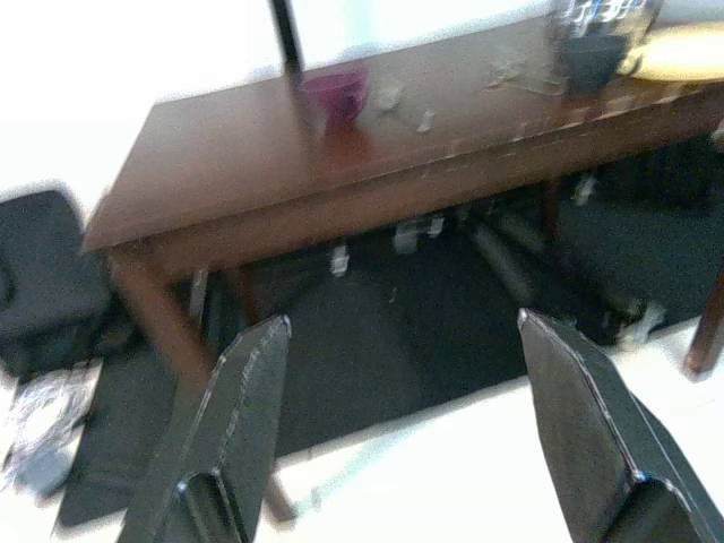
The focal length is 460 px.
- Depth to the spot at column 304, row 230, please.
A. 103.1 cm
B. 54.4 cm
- B
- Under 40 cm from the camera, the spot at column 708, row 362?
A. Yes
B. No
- B
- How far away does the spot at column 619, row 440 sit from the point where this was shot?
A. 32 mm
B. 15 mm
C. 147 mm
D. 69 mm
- D
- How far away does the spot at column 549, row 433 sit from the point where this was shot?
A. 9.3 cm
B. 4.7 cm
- A
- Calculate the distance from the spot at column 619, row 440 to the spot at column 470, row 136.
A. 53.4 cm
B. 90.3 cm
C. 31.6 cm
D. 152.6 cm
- A
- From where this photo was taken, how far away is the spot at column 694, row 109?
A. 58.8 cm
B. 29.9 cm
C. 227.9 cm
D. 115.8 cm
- A
